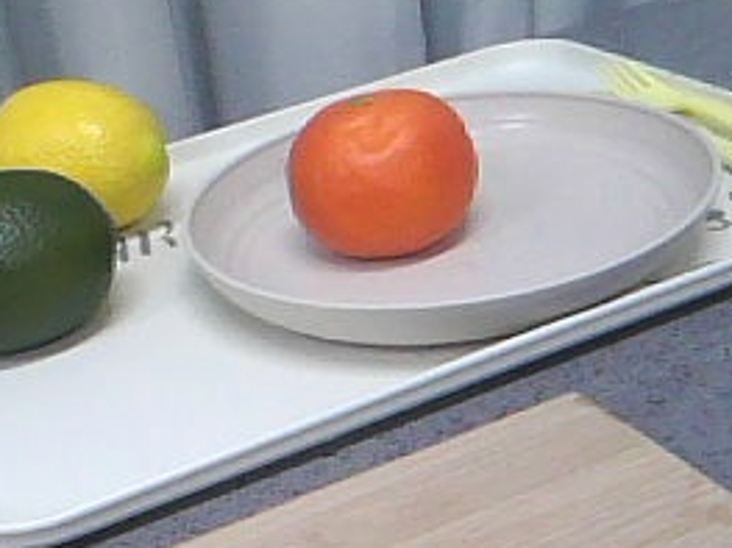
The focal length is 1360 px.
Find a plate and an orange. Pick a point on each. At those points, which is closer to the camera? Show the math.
Plate: pixel (594, 196), depth ≈ 54.6 cm
Orange: pixel (385, 165), depth ≈ 48.7 cm
Depths: 48.7 < 54.6
Closer: orange
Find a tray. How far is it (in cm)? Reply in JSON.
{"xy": [45, 446], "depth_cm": 44.6}
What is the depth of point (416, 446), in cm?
41.7
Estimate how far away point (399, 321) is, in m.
0.443
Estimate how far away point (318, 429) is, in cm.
41.6
